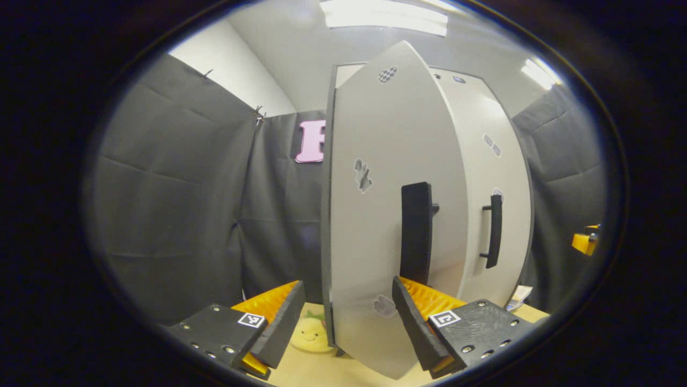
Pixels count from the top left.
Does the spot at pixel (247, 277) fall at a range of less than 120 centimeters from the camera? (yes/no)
Yes.
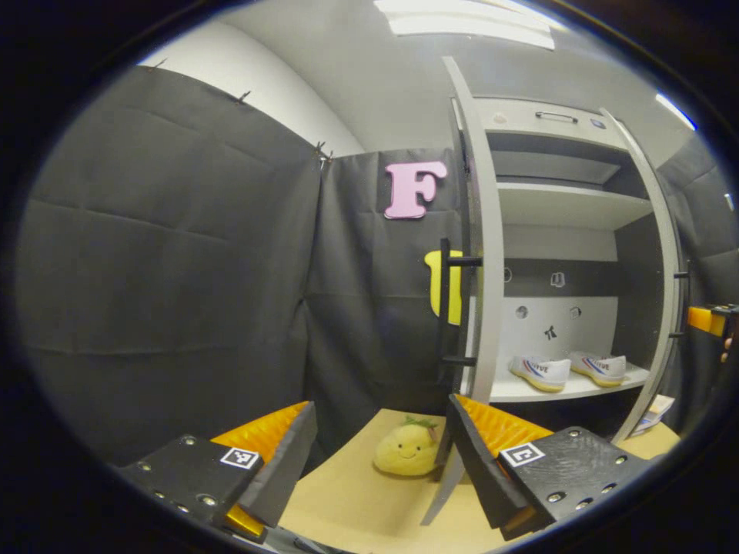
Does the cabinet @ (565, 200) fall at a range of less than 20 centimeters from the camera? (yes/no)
No.
